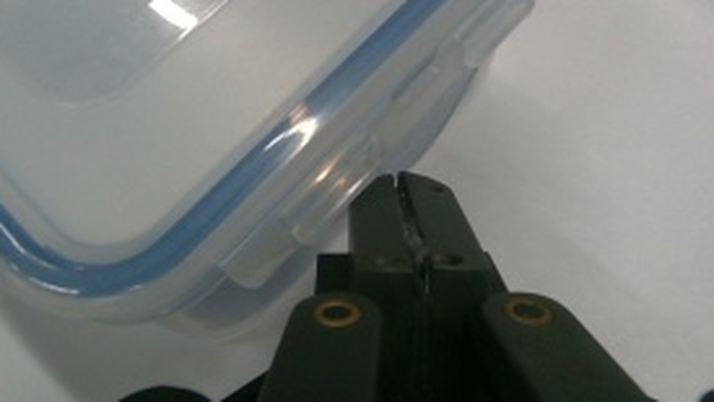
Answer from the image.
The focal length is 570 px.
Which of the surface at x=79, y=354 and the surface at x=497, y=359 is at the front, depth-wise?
surface at x=497, y=359

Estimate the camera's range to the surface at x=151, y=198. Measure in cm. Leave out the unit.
15.3

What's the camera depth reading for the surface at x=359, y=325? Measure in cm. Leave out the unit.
7.1

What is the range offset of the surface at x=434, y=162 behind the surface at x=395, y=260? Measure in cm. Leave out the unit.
7.3

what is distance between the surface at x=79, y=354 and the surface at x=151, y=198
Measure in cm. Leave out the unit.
4.3

